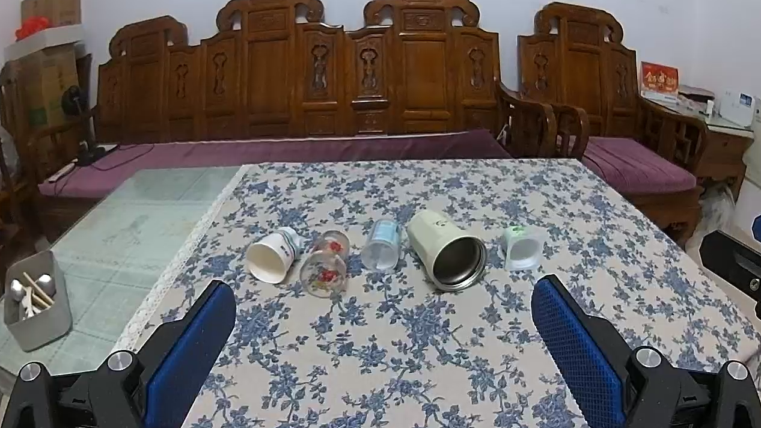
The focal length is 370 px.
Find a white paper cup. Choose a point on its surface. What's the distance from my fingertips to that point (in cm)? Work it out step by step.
Where the fingertips would meet: at (384, 273), depth ≈ 13.1 cm
White paper cup: at (270, 258), depth ≈ 53.4 cm
Forward = object depth - fingertip depth = 53.4 - 13.1 = 40.3 cm
Right of the fingertips ≈ -17.4 cm
Down from the fingertips ≈ 8.8 cm
Total distance = √(forward² + right² + down²) = √(40.3² + (-17.4)² + 8.8²) = 44.8 cm
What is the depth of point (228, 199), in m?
0.802
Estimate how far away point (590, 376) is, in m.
0.073
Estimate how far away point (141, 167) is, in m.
1.297
